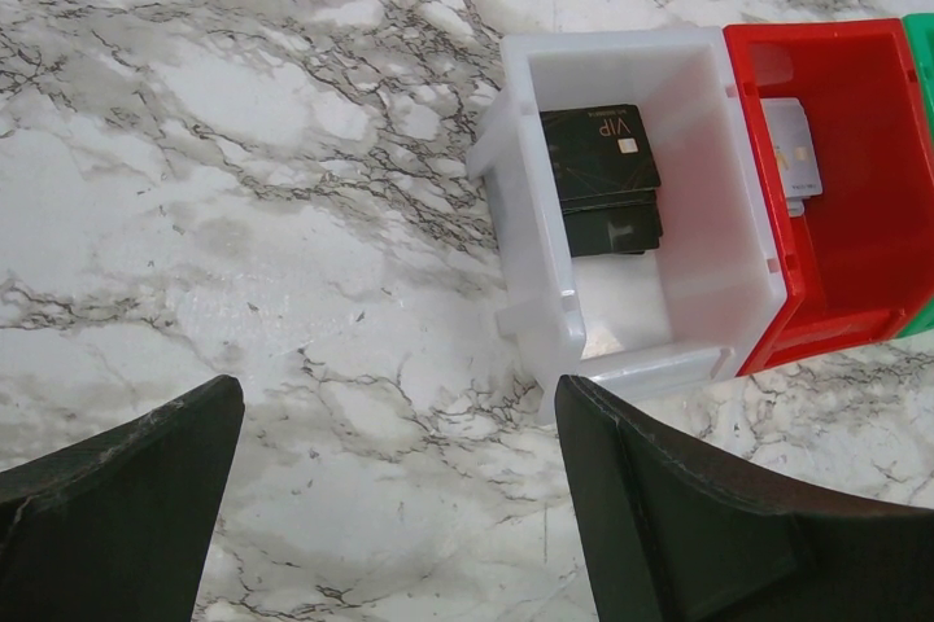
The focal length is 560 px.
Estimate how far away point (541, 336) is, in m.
0.269
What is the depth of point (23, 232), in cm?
26.7
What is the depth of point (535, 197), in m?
0.245
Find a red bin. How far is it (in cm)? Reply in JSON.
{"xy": [871, 252], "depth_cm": 33.6}
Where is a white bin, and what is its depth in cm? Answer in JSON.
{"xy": [650, 320], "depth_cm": 33.6}
